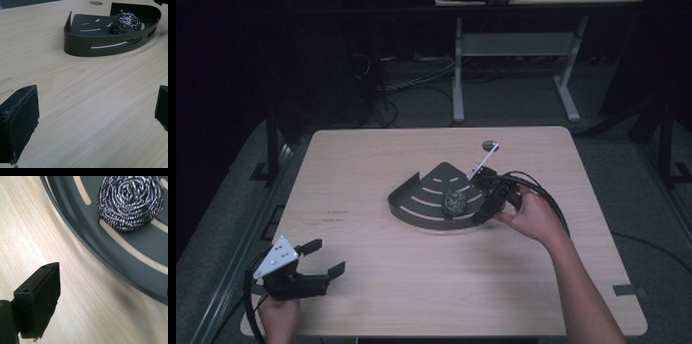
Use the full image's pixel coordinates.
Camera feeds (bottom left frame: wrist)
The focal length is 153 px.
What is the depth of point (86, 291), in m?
0.167
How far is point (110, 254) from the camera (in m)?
0.166
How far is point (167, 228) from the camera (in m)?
0.164
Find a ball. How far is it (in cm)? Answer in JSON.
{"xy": [130, 200], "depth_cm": 13.0}
